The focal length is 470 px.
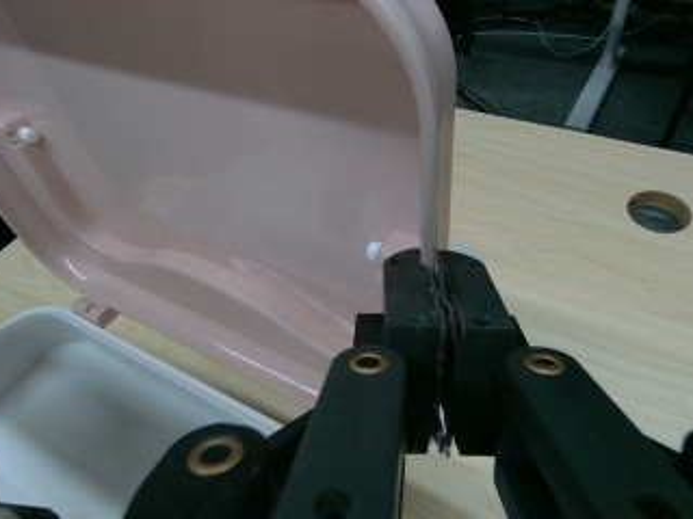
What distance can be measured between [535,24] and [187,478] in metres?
2.075

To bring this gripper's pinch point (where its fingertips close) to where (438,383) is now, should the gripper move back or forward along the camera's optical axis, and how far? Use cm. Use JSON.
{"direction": "back", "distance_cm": 3.0}

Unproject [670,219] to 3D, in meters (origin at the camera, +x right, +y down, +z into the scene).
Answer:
(0.278, -0.034, 0.378)

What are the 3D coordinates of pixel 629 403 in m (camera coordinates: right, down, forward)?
(0.180, 0.092, 0.284)

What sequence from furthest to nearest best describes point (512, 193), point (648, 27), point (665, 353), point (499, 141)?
point (648, 27) → point (499, 141) → point (512, 193) → point (665, 353)

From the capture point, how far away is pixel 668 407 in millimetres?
278

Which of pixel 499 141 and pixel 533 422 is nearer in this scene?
pixel 533 422

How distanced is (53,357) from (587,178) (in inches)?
16.68

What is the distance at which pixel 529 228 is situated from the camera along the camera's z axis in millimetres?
387

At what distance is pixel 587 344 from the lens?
313 millimetres

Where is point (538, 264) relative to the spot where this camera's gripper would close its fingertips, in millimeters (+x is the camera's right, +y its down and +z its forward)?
(134, -2, 251)

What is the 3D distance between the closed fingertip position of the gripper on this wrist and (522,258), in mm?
286

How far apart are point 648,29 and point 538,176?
1.646 metres

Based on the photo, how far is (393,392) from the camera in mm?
64

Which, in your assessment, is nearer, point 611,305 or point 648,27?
point 611,305

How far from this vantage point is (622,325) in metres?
0.317

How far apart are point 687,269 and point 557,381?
35.4 centimetres

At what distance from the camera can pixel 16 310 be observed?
435 mm

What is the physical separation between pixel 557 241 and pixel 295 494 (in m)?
0.372

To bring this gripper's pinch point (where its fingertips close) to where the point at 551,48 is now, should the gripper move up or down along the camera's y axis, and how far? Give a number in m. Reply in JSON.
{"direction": "up", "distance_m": 0.772}

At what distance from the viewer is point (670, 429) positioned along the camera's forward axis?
27.0 centimetres

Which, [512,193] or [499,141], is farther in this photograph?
[499,141]

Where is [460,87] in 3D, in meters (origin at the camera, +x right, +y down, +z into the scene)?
(0.395, -0.596, 1.596)

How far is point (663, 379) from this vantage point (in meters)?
0.289

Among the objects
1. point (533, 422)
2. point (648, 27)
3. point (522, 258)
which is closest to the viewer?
point (533, 422)

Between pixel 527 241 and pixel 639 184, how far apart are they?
0.403 ft

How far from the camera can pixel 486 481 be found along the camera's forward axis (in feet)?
0.899
